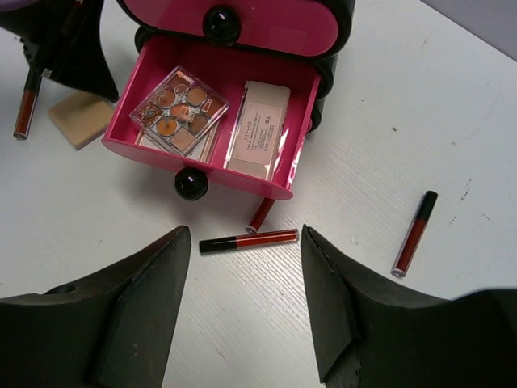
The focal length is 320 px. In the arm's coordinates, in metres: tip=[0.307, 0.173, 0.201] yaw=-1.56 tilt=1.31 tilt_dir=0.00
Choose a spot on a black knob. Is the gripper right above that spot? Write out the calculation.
Black knob: at (221, 22)
Spot straight below the gripper: (246, 291)
Offset right in the image ≈ -0.022 m
Offset up in the image ≈ 0.175 m
Image right, in the arm's axes = (cos(yaw), sin(yaw)) = (cos(-1.56), sin(-1.56)) = (0.011, -1.000)
Image up, in the arm's axes = (-sin(yaw), cos(yaw)) = (1.000, 0.011)
Move = offset right * image right + offset up * image up = -0.022 * (0.011, -1.000) + 0.175 * (1.000, 0.011) = (0.175, 0.024) m
Target = tip + move = (0.307, 0.173) + (0.175, 0.024) = (0.482, 0.197) m
Distance to move = sqrt(0.175^2 + 0.024^2) = 0.177 m
Lined up (within 0.02 m)? 0.177 >= 0.02, so no
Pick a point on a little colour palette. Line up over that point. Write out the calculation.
Little colour palette: at (180, 111)
Spot straight below the gripper: (246, 291)
Offset right in the image ≈ -0.066 m
Offset up in the image ≈ 0.152 m
Image right, in the arm's axes = (cos(yaw), sin(yaw)) = (cos(-1.56), sin(-1.56)) = (0.011, -1.000)
Image up, in the arm's axes = (-sin(yaw), cos(yaw)) = (1.000, 0.011)
Move = offset right * image right + offset up * image up = -0.066 * (0.011, -1.000) + 0.152 * (1.000, 0.011) = (0.151, 0.068) m
Target = tip + move = (0.307, 0.173) + (0.151, 0.068) = (0.458, 0.241) m
Distance to move = sqrt(0.151^2 + 0.068^2) = 0.166 m
Lined up to begin with (within 0.02 m)? 0.166 >= 0.02, so no
